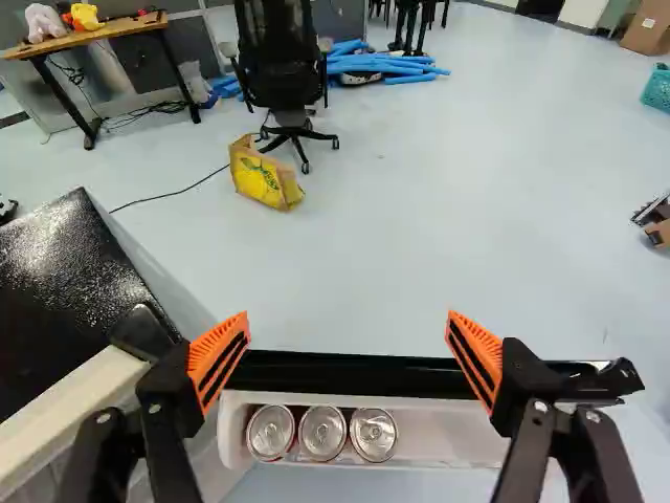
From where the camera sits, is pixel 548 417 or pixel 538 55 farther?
pixel 538 55

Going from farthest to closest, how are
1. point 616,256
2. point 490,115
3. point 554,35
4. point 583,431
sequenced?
point 554,35, point 490,115, point 616,256, point 583,431

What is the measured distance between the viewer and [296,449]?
0.275 m

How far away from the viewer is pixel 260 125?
7.202 feet

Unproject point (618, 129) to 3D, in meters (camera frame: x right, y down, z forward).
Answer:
(2.438, -1.207, 2.140)

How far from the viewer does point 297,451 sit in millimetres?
273

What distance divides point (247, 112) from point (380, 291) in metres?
2.230

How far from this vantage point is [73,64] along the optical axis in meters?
1.932

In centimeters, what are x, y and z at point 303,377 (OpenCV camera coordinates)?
(-4.1, 11.1, 24.3)

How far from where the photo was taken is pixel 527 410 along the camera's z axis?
4.02 inches

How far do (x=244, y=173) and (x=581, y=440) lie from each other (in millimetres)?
1705

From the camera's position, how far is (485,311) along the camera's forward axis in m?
1.152

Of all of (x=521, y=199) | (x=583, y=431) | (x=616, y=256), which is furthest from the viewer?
(x=521, y=199)

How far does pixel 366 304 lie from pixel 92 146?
2.626m

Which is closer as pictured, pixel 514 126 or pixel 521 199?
pixel 521 199

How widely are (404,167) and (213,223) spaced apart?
4.407 feet

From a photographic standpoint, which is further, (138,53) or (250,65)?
(138,53)

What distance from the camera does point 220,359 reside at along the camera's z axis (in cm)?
14.2

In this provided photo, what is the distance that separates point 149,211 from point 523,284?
7.189 ft

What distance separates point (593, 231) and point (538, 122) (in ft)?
4.355

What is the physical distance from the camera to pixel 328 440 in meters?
0.271

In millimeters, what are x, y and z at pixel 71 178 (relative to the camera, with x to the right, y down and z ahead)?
(-2000, -624, 1755)

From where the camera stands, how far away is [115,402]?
238 millimetres
